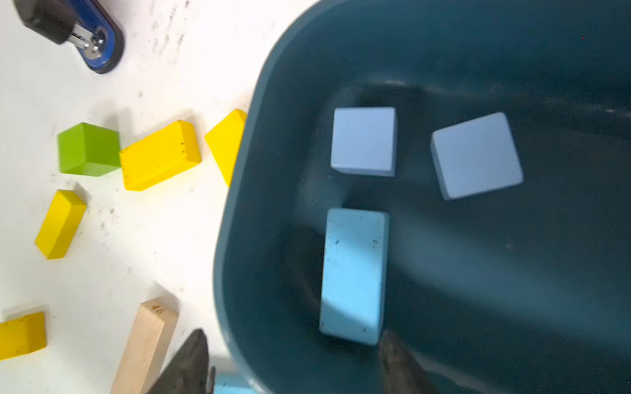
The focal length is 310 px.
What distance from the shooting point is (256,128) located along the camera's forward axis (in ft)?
0.44

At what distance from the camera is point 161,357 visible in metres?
0.22

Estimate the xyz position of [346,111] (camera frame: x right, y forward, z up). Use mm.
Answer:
(15, 156, 41)

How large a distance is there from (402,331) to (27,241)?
0.33 m

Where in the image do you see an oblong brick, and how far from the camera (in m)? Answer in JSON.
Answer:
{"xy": [354, 275], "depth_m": 0.153}

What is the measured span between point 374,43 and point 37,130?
32.4 cm

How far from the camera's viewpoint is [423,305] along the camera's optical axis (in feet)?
0.56

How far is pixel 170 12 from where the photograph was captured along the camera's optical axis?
23.4 cm

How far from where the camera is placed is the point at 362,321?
151mm

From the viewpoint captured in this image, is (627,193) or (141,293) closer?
(627,193)

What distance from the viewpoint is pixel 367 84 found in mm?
177

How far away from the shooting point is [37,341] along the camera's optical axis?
25.1 centimetres

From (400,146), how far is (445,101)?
0.106 feet

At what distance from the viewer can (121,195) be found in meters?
0.24

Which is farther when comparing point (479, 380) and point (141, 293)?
point (141, 293)

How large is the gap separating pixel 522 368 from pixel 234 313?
0.449 ft

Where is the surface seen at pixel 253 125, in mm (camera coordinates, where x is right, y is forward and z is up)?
(-28, 133, 30)

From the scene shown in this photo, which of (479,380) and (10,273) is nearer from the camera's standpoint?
(479,380)
